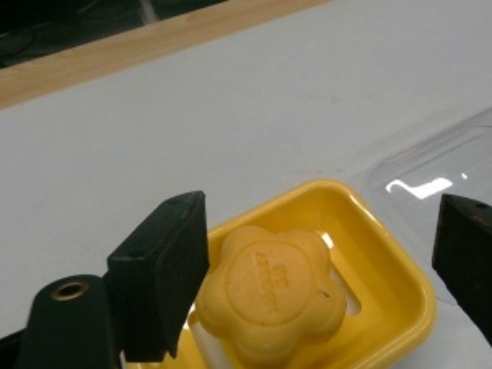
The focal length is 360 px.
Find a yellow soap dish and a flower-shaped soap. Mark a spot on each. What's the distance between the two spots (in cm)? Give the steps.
Yellow soap dish: at (386, 327), depth ≈ 16.6 cm
Flower-shaped soap: at (271, 304), depth ≈ 14.3 cm
Gap in the image plane ≈ 5.6 cm
Depth gap = 16.6 - 14.3 = 2.3 cm
Straight-line distance = √(gap in the image plane² + depth gap²) = √(5.6² + 2.3²) = 6.1 cm
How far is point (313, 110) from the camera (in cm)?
27.0
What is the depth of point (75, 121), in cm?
26.6
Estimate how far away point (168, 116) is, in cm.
26.8
